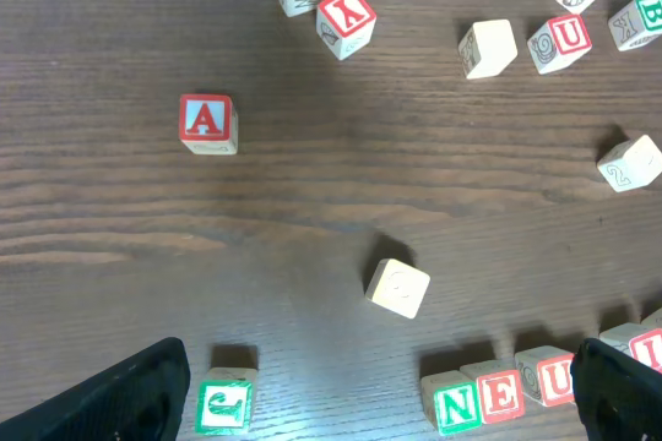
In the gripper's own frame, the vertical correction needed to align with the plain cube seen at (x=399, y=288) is 7.9 cm down.
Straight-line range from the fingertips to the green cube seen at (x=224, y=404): 17.6 cm.
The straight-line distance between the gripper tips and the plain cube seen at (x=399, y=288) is 16.2 cm.
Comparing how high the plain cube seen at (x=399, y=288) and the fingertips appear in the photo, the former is higher.
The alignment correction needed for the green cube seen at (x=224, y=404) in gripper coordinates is 8.8 cm to the left and 12.5 cm down.
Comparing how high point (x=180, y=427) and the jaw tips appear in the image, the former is lower.
